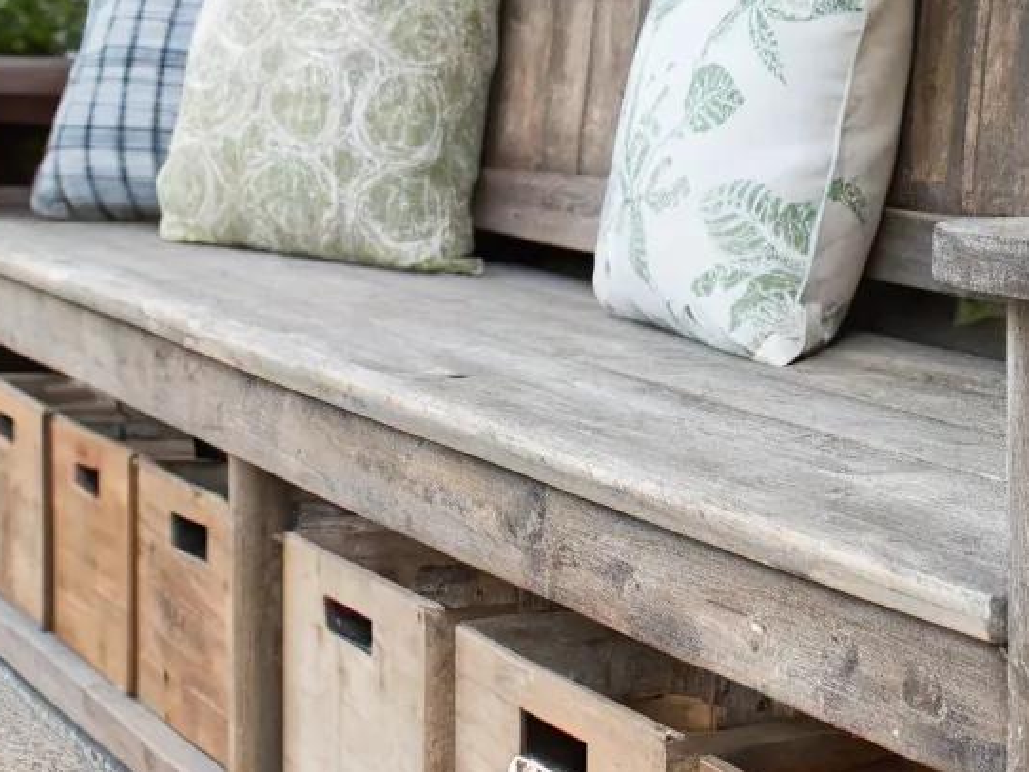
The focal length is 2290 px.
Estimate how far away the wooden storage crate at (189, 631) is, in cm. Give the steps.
Edge pixels: (198, 457), (198, 752)
Physical size ≈ 28.4 cm
Apparent size = 752 − 457 = 295 px
Depth = focal length × physical size ÷ apparent size = 2290 × 28.4 ÷ 295 = 220.5 cm
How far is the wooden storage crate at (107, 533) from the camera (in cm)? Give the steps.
Edge pixels: (127, 417), (69, 651)
Physical size ≈ 25.8 cm
Apparent size = √((127 − 69)² + (651 − 417)²) = 241 px
Depth = focal length × physical size ÷ apparent size = 2290 × 25.8 ÷ 241 = 245.2 cm
